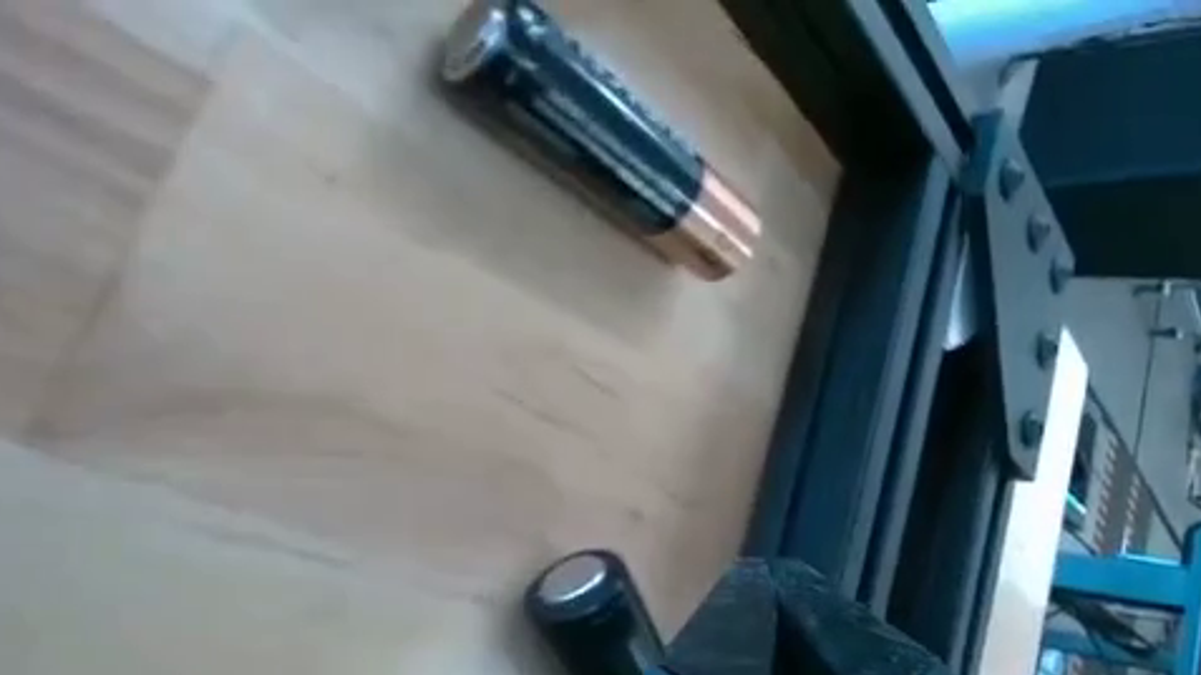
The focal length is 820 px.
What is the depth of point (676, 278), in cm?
12.6
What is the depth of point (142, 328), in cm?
7.2
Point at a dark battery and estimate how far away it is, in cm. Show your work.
Location: (587, 608)
Endpoints: (556, 653), (641, 600)
Span in the image = √((641 − 556)² + (653 − 600)²) = 100 px
Physical span ≈ 1.3 cm
Depth = focal length × physical span / span in the image = 820 × 1.3 / 100 = 10.7 cm
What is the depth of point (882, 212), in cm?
15.4
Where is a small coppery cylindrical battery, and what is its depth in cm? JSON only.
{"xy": [519, 71], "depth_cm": 8.9}
